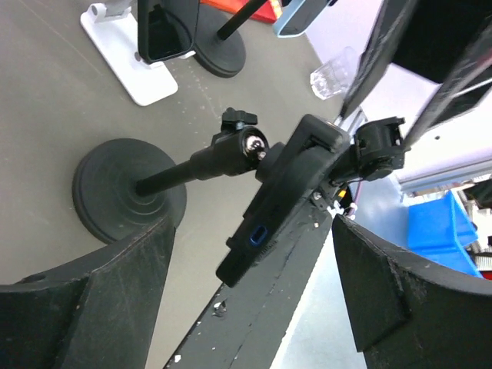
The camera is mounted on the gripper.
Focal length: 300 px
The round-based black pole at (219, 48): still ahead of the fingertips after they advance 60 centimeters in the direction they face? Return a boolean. False
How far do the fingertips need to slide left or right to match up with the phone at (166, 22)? Just about 3 inches left.
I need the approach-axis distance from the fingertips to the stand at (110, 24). 10 inches forward.
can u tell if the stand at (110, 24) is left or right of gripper It's left for the stand at (110, 24).
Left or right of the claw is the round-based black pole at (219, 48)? I'm going with left.
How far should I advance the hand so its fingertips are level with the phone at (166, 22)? Roughly 8 inches.
